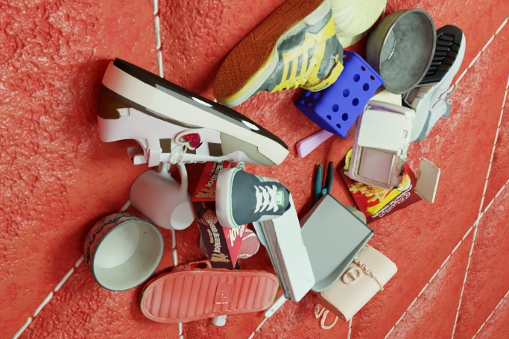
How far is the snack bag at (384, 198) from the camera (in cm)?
134.3
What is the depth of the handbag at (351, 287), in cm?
143.6
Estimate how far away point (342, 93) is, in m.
1.08
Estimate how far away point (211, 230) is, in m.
1.03
